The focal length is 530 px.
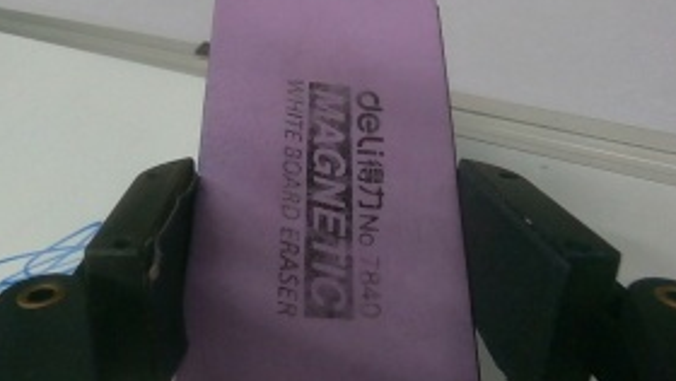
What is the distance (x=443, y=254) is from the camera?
9.4 cm

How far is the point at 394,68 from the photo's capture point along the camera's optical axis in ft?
0.358

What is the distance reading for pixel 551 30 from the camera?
8.59 inches

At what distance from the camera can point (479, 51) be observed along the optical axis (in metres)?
0.220

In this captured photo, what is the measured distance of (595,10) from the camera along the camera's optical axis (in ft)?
0.718

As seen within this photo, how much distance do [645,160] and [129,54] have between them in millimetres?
223

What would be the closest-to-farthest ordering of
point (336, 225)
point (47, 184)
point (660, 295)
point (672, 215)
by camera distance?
point (660, 295)
point (336, 225)
point (672, 215)
point (47, 184)

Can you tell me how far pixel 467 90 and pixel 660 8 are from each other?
7.8 cm

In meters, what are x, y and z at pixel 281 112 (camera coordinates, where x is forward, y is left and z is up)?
(0.099, 0.011, 0.015)

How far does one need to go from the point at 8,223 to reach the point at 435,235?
206 mm

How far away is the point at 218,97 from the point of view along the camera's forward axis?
0.328 feet

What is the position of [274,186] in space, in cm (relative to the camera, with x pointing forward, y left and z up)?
(9.4, 1.2, 0.1)

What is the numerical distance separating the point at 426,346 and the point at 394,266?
1.4 centimetres

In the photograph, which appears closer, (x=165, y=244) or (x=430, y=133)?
(x=165, y=244)

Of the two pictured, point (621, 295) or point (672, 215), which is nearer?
point (621, 295)

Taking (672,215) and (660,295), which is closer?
(660,295)

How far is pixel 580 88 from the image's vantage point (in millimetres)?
202

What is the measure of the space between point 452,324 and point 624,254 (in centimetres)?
9.7

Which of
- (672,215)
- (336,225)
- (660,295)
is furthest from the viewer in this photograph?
(672,215)

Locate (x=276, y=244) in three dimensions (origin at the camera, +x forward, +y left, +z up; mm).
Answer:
(90, 11, -9)

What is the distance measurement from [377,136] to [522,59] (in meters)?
0.137

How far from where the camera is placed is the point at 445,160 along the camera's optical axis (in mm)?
100

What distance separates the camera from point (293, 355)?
0.084 meters
